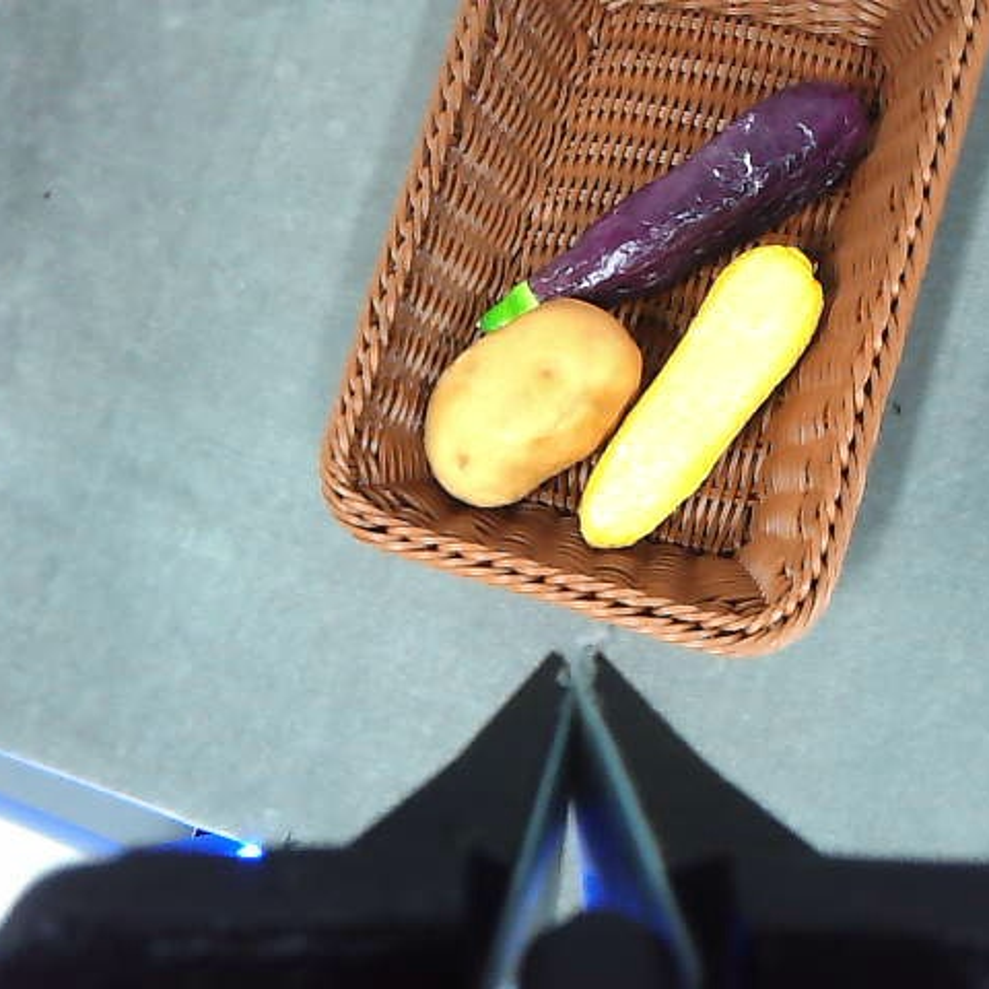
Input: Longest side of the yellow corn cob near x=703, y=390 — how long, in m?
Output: roughly 0.133 m
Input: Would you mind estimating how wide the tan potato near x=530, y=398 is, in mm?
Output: roughly 60 mm
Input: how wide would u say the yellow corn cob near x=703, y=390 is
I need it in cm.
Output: roughly 3.9 cm
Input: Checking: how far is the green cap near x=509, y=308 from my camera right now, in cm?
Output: roughly 37.7 cm
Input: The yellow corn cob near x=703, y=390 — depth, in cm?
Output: roughly 34.6 cm
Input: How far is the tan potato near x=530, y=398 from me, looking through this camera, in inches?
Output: roughly 13.3 in
